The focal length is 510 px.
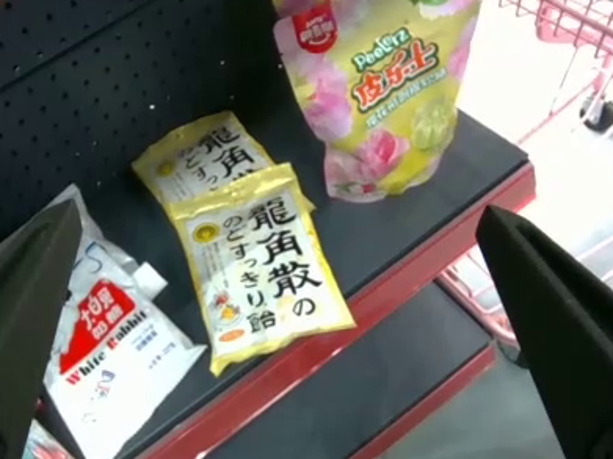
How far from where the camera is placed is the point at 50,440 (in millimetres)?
409

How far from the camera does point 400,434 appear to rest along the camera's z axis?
0.821 m

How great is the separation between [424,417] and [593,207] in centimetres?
59.9

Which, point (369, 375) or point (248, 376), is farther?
point (369, 375)

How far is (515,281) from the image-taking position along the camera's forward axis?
0.119 m

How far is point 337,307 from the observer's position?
454mm

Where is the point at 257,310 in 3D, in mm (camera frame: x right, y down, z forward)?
(-44, 73, 453)

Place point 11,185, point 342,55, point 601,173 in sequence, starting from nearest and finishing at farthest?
point 342,55, point 11,185, point 601,173

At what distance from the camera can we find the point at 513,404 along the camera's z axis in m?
0.909

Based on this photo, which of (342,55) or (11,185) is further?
(11,185)

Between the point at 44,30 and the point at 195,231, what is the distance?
0.748 ft

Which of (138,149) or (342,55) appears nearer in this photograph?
(342,55)

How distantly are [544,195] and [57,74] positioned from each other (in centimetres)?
101.1

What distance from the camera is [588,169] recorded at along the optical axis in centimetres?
117.6

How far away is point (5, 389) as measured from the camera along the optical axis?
81 mm

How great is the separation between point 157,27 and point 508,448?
82.6 centimetres

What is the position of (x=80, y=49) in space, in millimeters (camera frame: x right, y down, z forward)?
(-213, -170, 464)

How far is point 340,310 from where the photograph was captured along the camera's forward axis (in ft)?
1.490

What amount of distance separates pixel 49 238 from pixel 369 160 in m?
0.401

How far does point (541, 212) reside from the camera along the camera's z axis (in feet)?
3.715

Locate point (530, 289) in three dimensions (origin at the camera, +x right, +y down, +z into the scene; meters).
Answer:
(0.046, 0.013, 0.112)

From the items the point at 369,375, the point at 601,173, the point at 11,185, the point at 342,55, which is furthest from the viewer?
the point at 601,173

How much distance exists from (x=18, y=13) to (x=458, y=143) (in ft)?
1.446
